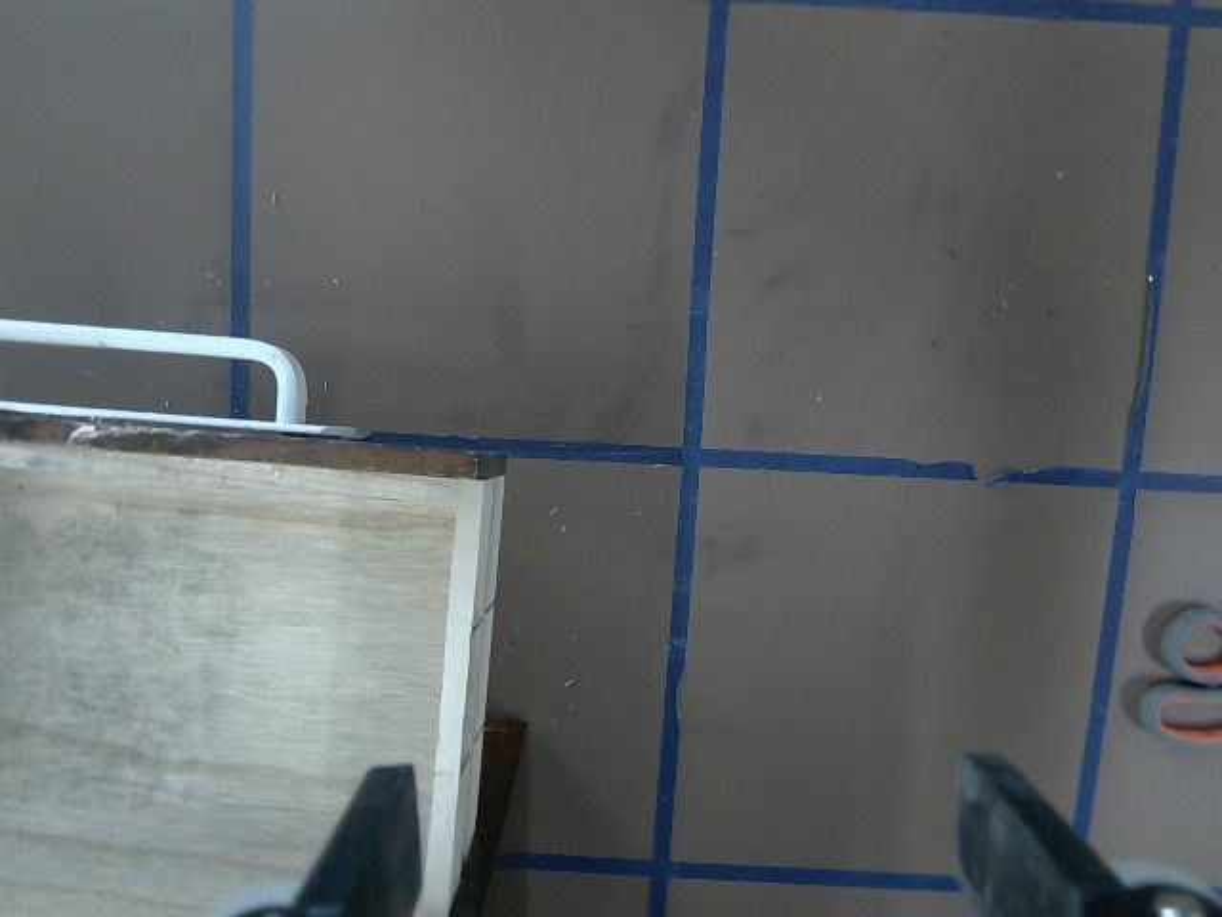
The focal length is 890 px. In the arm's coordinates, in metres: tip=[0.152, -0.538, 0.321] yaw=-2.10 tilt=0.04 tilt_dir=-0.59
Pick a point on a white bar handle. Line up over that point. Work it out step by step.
White bar handle: at (23, 333)
Spot straight below the gripper: (641, 529)
Gap right in the image ≈ -0.232 m
Gap up in the image ≈ 0.100 m
Image right, in the arm's axes = (cos(yaw), sin(yaw)) = (cos(-2.10), sin(-2.10)) = (-0.505, -0.863)
Image up, in the arm's axes = (-sin(yaw), cos(yaw)) = (0.863, -0.505)
Move = gap right × image right + gap up × image up = -0.232 × (-0.505, -0.863) + 0.100 × (0.863, -0.505) = (0.203, 0.150) m
Target = tip + move = (0.152, -0.538) + (0.203, 0.150) = (0.355, -0.388) m
Distance to move = √(0.203² + 0.150²) = 0.252 m
Lined up to begin with (within 0.02 m)? 0.252 ≥ 0.02, so no
